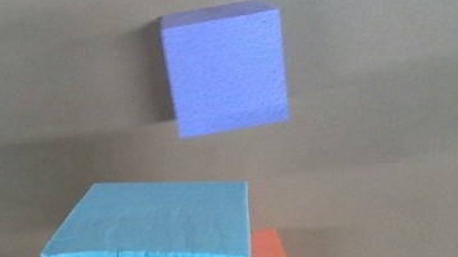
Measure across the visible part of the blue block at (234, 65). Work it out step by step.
Real size ≈ 5.9 cm
Edge pixels: (168, 77), (282, 58)
Size in the image = √((282 − 168)² + (77 − 58)²) = 116 px
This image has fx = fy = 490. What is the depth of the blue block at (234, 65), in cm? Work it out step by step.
Distance from the camera = focal length × real size ÷ size in the image = 490 × 5.9 ÷ 116 = 24.9 cm
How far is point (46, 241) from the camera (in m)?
0.35
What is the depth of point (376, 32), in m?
0.31
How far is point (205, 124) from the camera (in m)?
0.26
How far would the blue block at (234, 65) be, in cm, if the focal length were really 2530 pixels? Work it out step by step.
Distance from the camera = focal length × real size ÷ size in the image = 2530 × 5.9 ÷ 116 = 128.7 cm
